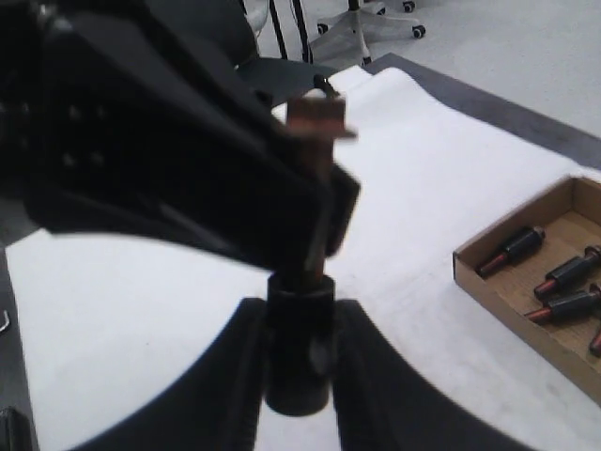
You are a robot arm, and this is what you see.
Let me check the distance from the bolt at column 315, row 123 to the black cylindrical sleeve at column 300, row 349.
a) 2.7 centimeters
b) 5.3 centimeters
b
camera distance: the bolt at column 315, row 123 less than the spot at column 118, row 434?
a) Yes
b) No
b
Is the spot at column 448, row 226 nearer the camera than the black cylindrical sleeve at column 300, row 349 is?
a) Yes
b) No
b
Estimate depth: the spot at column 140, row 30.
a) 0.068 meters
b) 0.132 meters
b
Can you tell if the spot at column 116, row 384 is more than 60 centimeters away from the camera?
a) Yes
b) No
b
